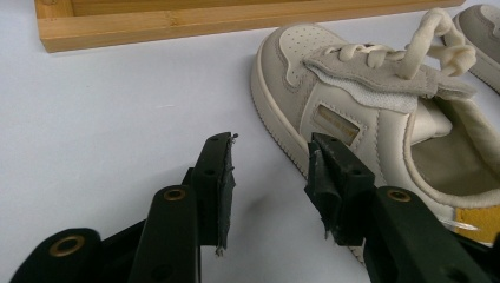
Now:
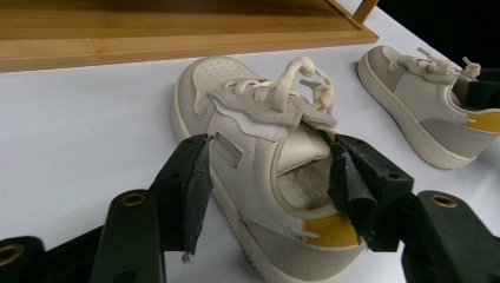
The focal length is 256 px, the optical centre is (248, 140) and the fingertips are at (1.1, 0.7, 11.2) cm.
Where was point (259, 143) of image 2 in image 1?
[382, 116]
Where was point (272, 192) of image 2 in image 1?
[409, 174]
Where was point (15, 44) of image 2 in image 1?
[98, 19]
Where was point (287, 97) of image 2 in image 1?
[421, 59]
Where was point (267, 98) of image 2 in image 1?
[384, 64]
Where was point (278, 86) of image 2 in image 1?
[413, 46]
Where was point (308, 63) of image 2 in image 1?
[445, 17]
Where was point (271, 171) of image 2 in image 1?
[404, 148]
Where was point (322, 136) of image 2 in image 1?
[441, 109]
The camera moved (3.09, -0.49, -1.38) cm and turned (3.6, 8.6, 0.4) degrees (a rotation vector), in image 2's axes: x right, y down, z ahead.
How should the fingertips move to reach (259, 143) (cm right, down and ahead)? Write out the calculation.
In image 1: (382, 116)
Lens distortion: small
Without the rotation = (382, 116) rotated by (-3.6, -8.6, -0.4) degrees = (336, 132)
Disparity in x = 336 - 259 = 77 px
Pixels from centre = 336 - 248 = 88 px
Depth = (focal length * move right - pixels from centre * move ahead) / disparity = (256 * 3.09 - 88 * (-1.38)) / 77 = (791.04 - (-121.44)) / 77 = 912.48 / 77 = 11.9 cm
Right of the camera = (x - centre x) * depth / focal length = (259 - 248) * 11.9 / 256 = 0.5 cm
Down from the camera = (y - centre y) * depth / focal length = (143 - 140) * 11.9 / 256 = 0.1 cm
Offset = (right, down, depth) - fingertips = (0.5, 0.1, 11.9) - (1.1, 0.7, 11.2) = (-0.6, -0.6, 0.7) cm
If I closed now, would that point be between the fingertips? maybe
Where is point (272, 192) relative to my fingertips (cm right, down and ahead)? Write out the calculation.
In image 1: (409, 174)
Lens distortion: small
Without the rotation = (409, 174) rotated by (-3.6, -8.6, -0.4) degrees = (361, 186)
Disparity in x = 361 - 272 = 89 px
Pixels from centre = 361 - 248 = 113 px
Depth = (focal length * move right - pixels from centre * move ahead) / disparity = (256 * 3.09 - 113 * (-1.38)) / 89 = (791.04 - (-155.94)) / 89 = 946.98 / 89 = 10.6 cm
Right of the camera = (x - centre x) * depth / focal length = (272 - 248) * 10.6 / 256 = 1.0 cm
Down from the camera = (y - centre y) * depth / focal length = (192 - 140) * 10.6 / 256 = 2.2 cm
Offset = (right, down, depth) - fingertips = (1.0, 2.2, 10.6) - (1.1, 0.7, 11.2) = (-0.1, 1.5, -0.6) cm
If I closed now, would that point be between the fingertips? maybe
